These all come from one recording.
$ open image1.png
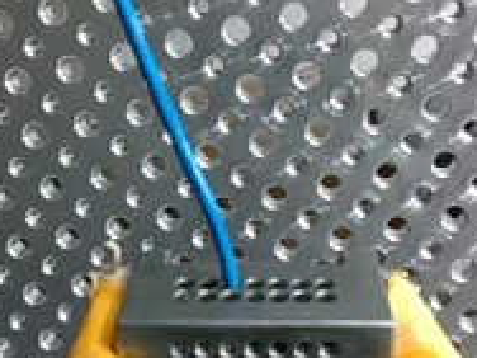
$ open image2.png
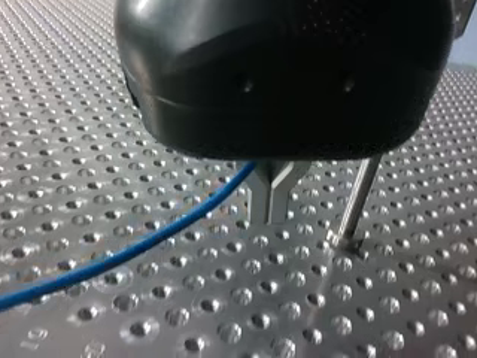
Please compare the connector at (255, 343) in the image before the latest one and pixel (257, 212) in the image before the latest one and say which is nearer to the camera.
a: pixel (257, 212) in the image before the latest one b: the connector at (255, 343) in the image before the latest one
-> b
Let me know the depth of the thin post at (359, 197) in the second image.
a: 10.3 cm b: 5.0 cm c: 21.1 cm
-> c
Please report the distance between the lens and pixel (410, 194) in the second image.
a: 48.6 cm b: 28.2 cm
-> b
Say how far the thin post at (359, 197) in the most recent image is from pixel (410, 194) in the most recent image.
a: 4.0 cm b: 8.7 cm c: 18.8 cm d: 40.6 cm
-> b
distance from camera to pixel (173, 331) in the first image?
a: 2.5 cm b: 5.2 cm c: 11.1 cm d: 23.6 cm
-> c
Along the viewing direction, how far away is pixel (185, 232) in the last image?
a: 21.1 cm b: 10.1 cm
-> a
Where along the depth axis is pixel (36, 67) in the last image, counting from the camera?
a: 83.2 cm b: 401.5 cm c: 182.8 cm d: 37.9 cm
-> d
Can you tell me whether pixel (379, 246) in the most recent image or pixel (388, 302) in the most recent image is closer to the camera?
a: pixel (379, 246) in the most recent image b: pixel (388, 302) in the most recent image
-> b
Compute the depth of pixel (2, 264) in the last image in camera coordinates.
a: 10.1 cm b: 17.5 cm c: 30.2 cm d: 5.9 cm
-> b
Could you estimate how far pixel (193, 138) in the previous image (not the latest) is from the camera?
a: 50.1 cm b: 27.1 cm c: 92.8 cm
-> b
